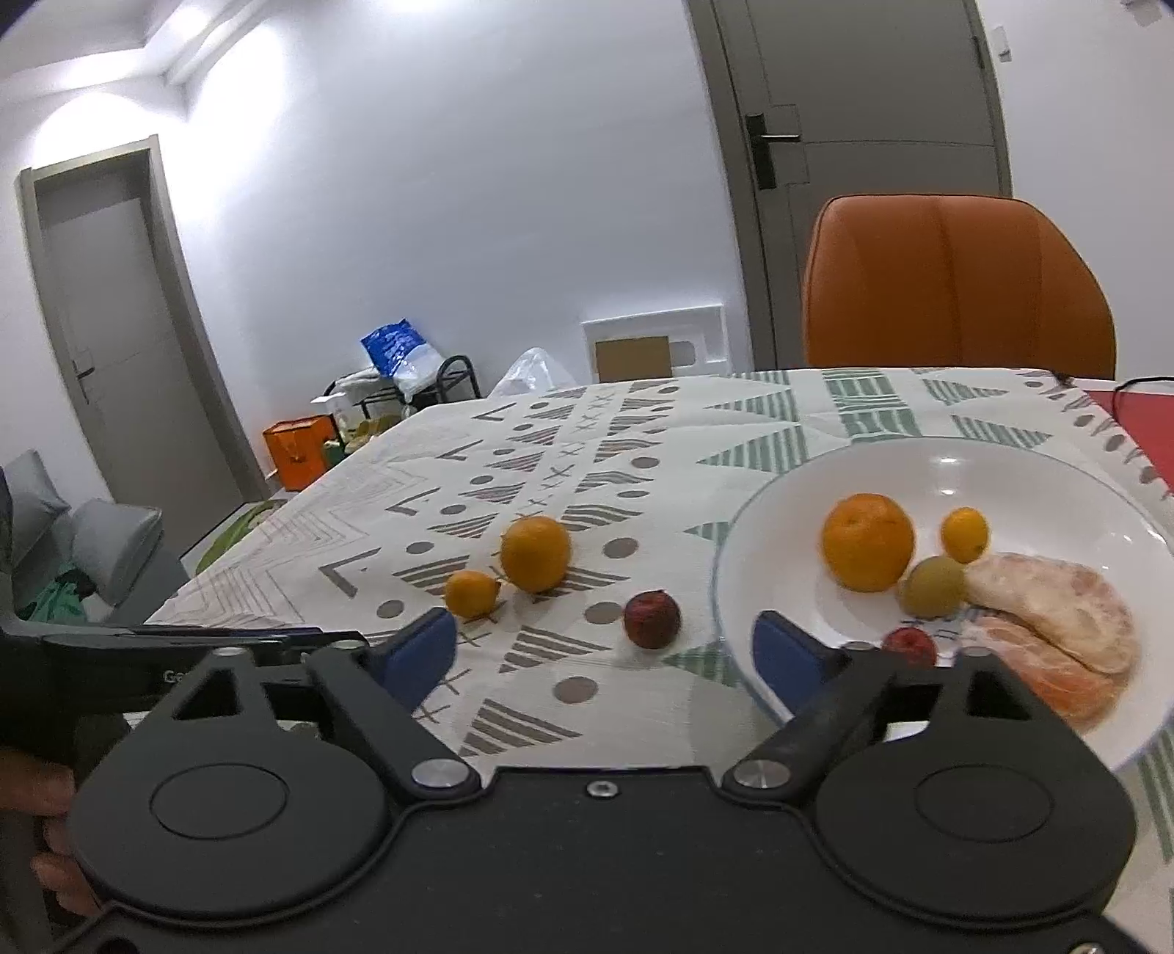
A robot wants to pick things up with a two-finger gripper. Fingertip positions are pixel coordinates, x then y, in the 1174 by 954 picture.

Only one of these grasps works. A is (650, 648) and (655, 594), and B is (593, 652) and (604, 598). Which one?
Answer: A

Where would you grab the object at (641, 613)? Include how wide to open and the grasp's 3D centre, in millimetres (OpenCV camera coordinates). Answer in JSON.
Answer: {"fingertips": [[635, 665], [668, 583]], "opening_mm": 52, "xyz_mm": [22, 59, 230]}

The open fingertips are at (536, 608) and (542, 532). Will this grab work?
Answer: Yes

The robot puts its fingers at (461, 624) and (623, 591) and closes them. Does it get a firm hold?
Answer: No

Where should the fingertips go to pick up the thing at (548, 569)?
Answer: [[467, 580], [613, 548]]

